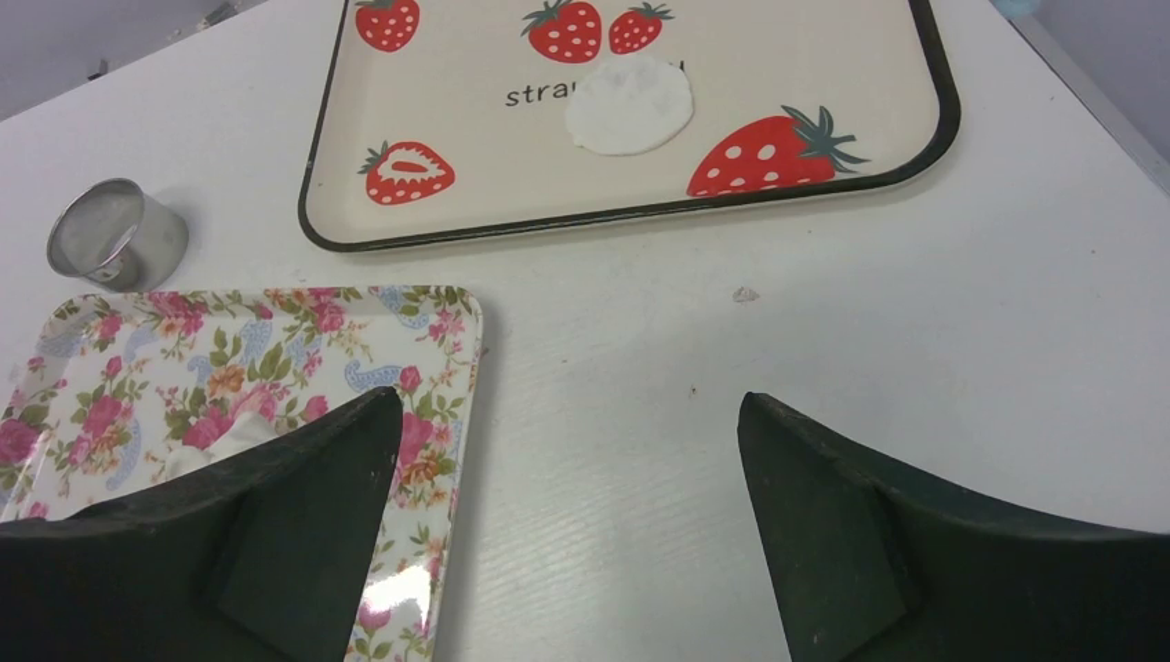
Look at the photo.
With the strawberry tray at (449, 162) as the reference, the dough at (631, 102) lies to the right in the picture.
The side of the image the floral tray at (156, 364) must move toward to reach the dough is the right.
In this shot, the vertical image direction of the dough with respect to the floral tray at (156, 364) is up.
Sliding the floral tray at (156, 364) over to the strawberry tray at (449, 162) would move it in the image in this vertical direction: up.
